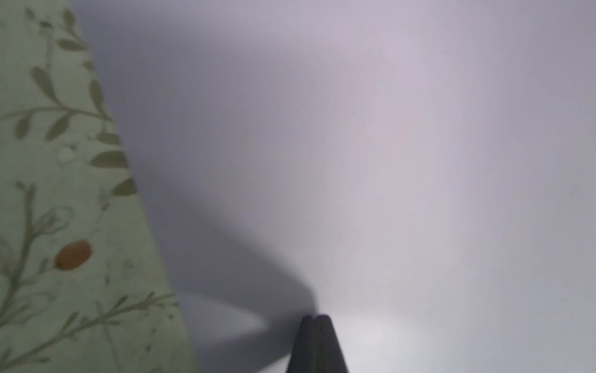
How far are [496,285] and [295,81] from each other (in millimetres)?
121

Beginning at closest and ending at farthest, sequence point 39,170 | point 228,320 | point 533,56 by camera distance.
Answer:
point 39,170, point 228,320, point 533,56

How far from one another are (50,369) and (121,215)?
0.041 m

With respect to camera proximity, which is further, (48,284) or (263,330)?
(263,330)

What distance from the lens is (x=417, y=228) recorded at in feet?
0.354

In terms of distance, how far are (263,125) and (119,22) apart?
0.042m

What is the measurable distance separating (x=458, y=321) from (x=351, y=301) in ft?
0.177

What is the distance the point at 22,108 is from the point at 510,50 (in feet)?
0.522

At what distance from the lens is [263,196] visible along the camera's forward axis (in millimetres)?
88

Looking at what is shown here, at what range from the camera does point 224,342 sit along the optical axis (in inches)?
3.66

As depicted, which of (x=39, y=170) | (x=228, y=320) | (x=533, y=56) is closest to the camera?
(x=39, y=170)

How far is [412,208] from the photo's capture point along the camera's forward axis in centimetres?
10.6

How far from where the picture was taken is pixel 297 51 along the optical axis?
82mm

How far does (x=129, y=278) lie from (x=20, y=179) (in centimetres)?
3.4

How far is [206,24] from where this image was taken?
0.075 metres

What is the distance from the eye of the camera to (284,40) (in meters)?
0.080

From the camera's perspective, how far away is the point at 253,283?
0.304ft

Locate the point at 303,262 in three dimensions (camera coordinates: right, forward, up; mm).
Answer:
(2, 97, -24)

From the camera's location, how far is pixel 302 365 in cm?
7.6

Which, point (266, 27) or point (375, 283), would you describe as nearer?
point (266, 27)

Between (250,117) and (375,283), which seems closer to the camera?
(250,117)

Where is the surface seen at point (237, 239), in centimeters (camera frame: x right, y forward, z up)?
(-1.8, 8.8, -1.5)

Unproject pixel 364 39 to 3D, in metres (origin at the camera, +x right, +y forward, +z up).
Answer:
(0.021, 0.087, 0.044)
